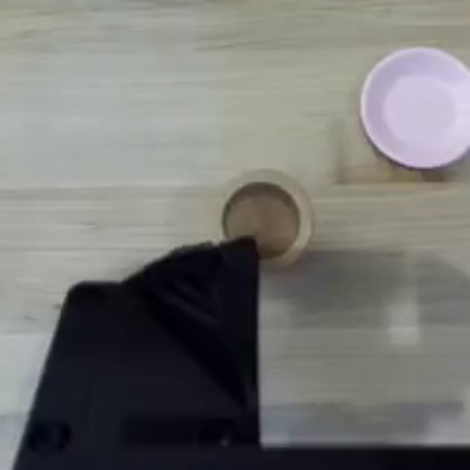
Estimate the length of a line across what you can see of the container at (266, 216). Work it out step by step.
Actual size ≈ 5.1 cm
Opposite edges: (230, 193), (310, 237)
Apparent size = √((310 − 230)² + (237 − 193)²) = 91 px
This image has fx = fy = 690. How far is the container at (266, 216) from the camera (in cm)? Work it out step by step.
Distance from the camera = focal length × actual size ÷ apparent size = 690 × 5.1 ÷ 91 = 38.7 cm
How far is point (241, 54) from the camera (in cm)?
45.7
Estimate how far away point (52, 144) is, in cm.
44.7
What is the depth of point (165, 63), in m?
0.455
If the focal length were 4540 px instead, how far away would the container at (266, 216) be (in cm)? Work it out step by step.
Distance from the camera = focal length × actual size ÷ apparent size = 4540 × 5.1 ÷ 91 = 254.4 cm
